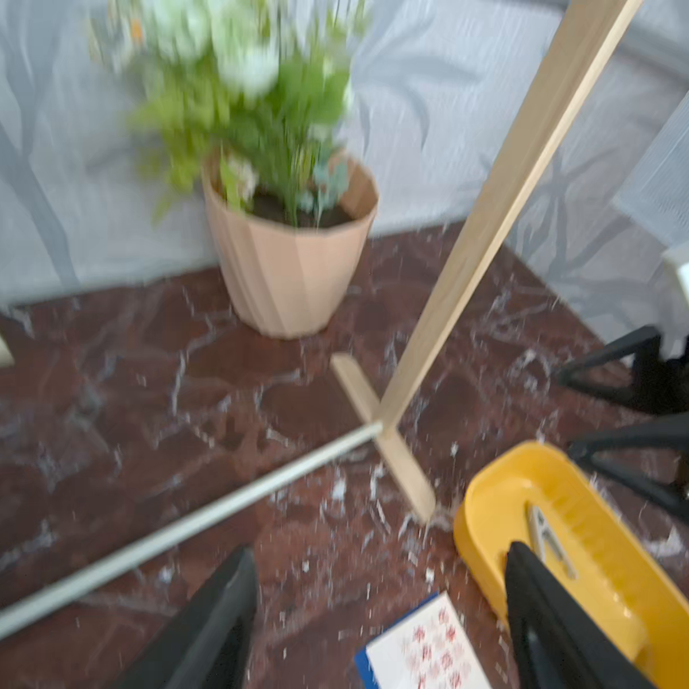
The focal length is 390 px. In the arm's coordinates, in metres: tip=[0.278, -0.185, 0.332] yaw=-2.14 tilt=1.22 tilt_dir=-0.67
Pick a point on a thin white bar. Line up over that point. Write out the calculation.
Thin white bar: at (63, 592)
Going straight down, the gripper lands at: (287, 673)
Gap right in the image ≈ -0.184 m
Gap up in the image ≈ 0.043 m
Image right, in the arm's axes = (cos(yaw), sin(yaw)) = (cos(-2.14), sin(-2.14)) = (-0.539, -0.842)
Image up, in the arm's axes = (-sin(yaw), cos(yaw)) = (0.842, -0.539)
Move = gap right × image right + gap up × image up = -0.184 × (-0.539, -0.842) + 0.043 × (0.842, -0.539) = (0.135, 0.132) m
Target = tip + move = (0.278, -0.185) + (0.135, 0.132) = (0.413, -0.053) m
Length of the move = √(0.135² + 0.132²) = 0.189 m
Already lined up (within 0.02 m)? 0.189 ≥ 0.02, so no
